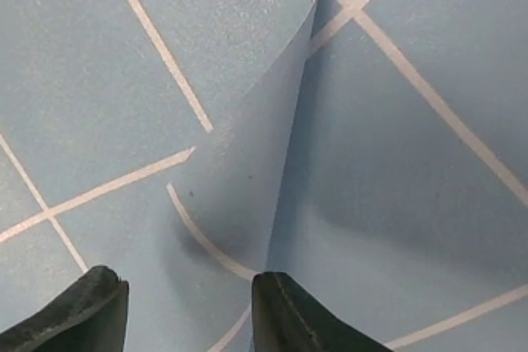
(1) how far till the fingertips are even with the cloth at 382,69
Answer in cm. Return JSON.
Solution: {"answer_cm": 4}
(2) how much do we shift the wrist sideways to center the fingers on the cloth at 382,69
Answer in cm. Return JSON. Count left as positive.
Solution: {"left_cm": -5}
